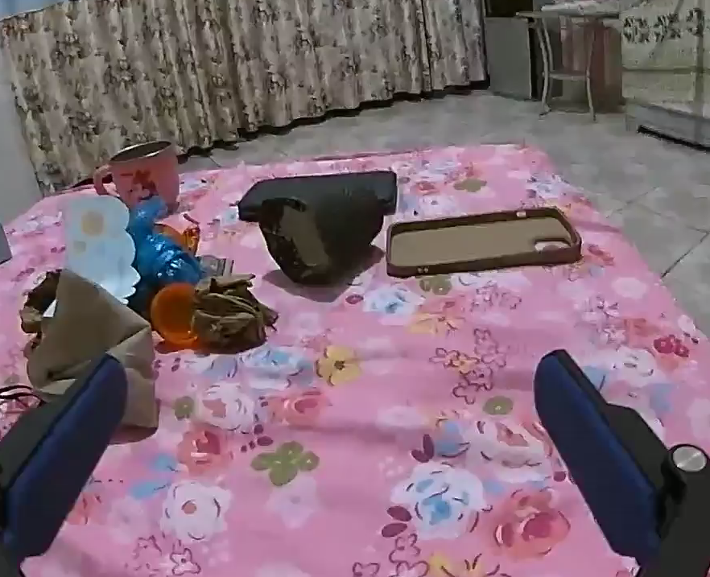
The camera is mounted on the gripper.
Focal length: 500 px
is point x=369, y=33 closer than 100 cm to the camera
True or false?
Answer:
False.
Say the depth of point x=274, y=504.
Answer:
22 cm.
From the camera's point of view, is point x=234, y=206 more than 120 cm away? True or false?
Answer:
False.
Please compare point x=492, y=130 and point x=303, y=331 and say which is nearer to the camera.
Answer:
Point x=303, y=331.
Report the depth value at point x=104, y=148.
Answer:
214 cm.
